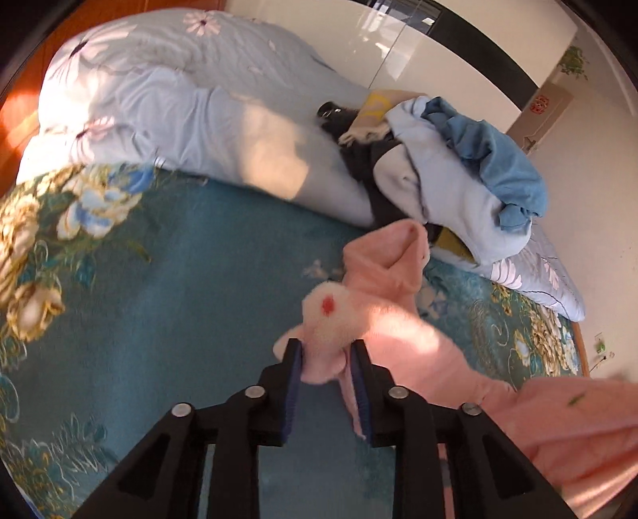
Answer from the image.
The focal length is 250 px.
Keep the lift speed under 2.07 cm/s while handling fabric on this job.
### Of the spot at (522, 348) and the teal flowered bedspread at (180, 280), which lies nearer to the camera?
the teal flowered bedspread at (180, 280)

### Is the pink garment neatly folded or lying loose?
It is lying loose and crumpled on the bed.

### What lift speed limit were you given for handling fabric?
2.07 cm/s

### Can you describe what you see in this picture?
A black two-fingered gripper is over a bed with a teal floral cover, where a pink garment lies near a pale blue flowered quilt and a pile of clothes, with a white cabinet behind.

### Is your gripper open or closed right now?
Open

